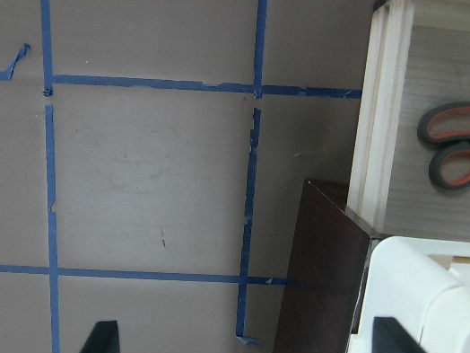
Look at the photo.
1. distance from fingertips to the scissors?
around 315mm
